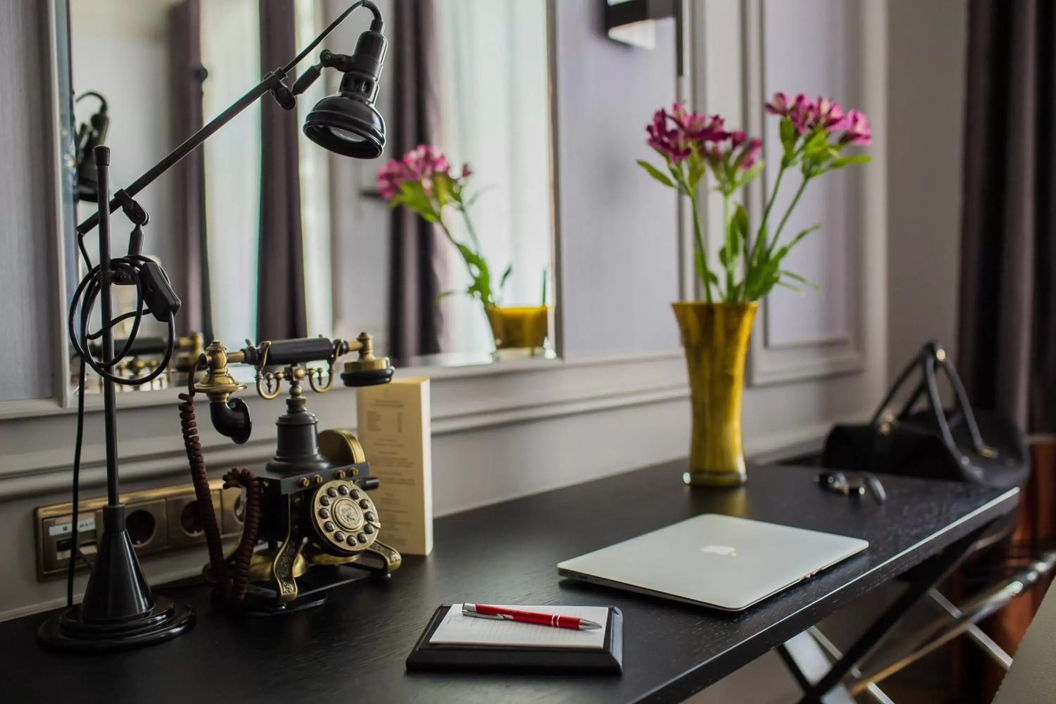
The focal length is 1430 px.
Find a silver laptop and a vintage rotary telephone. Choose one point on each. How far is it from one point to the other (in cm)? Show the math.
Silver laptop: at (714, 560), depth ≈ 159.8 cm
Vintage rotary telephone: at (294, 480), depth ≈ 152.7 cm
Gap in the image plane ≈ 46.8 cm
Depth gap = 159.8 - 152.7 = 7.1 cm
Total distance = √(gap in the image plane² + depth gap²) = √(46.8² + 7.1²) = 47.3 cm
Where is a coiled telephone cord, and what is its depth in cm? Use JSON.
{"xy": [207, 509], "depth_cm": 151.0}
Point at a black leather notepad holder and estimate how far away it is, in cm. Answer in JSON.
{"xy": [519, 654], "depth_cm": 132.7}
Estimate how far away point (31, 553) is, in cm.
154.5
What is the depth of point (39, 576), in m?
1.544
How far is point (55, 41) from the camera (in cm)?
156.7
